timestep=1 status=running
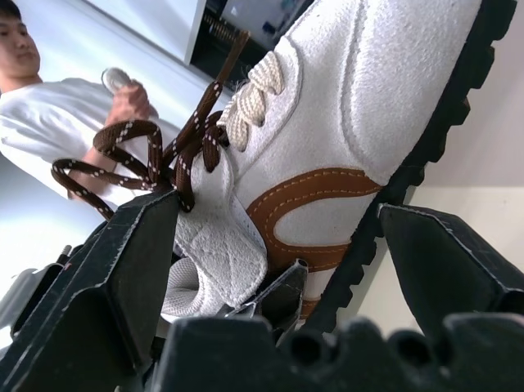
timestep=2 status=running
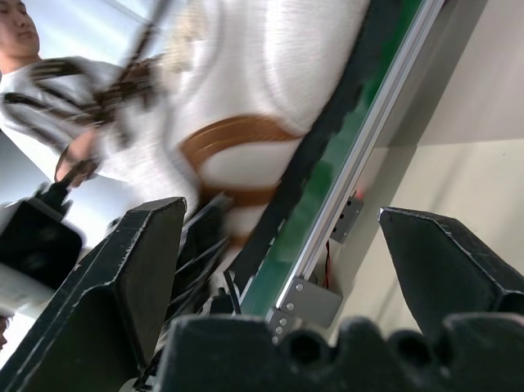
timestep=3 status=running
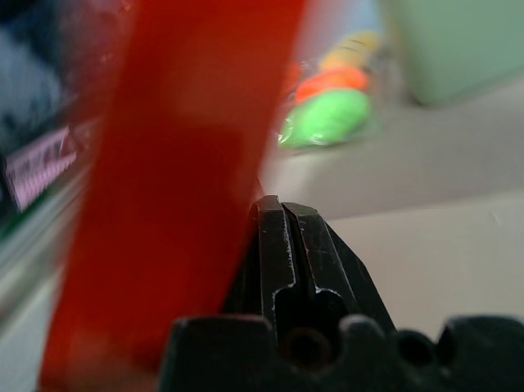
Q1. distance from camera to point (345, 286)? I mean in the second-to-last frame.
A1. 37.4 centimetres

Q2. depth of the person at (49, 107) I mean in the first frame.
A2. 89.7 centimetres

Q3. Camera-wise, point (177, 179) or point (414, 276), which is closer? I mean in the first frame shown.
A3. point (414, 276)

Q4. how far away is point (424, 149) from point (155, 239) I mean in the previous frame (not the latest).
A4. 34.7 centimetres

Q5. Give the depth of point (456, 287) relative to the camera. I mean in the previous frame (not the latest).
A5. 6.9 centimetres

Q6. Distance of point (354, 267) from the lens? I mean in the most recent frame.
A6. 6.7 centimetres

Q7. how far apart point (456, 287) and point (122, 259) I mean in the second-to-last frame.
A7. 7.0 centimetres

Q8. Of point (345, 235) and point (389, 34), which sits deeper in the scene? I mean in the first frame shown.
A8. point (345, 235)

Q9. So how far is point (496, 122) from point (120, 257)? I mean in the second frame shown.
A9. 32.6 centimetres

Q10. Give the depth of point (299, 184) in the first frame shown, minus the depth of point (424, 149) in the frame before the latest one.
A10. -24.1 centimetres

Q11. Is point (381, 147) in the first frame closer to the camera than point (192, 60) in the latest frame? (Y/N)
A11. N

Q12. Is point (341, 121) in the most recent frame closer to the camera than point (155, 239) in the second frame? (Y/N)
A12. N

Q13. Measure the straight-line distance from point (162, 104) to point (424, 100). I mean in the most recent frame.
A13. 28.4 centimetres

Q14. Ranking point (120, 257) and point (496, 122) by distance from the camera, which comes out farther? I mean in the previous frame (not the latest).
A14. point (496, 122)

